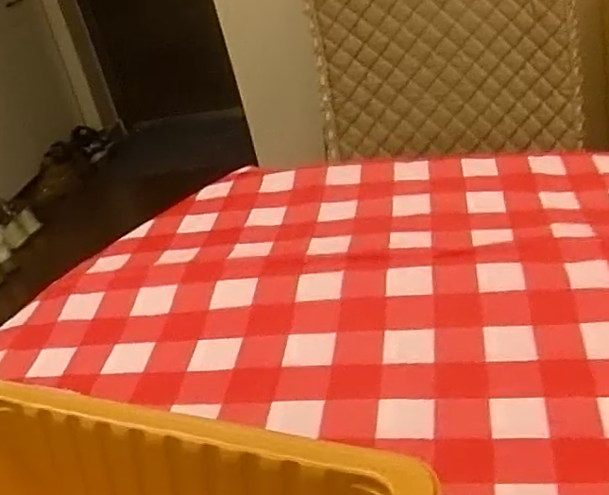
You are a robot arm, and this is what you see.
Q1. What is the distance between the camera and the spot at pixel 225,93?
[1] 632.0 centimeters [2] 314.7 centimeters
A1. 2

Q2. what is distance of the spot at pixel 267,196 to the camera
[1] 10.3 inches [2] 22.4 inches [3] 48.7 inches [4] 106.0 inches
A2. 2

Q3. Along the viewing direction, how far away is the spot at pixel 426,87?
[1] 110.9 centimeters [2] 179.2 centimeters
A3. 1

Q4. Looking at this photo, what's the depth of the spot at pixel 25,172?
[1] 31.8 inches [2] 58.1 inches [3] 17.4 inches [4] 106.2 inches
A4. 4

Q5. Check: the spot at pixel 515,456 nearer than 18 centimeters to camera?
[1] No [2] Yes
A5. 1

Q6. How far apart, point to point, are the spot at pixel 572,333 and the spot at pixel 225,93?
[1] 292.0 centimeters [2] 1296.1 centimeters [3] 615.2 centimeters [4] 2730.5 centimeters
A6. 1

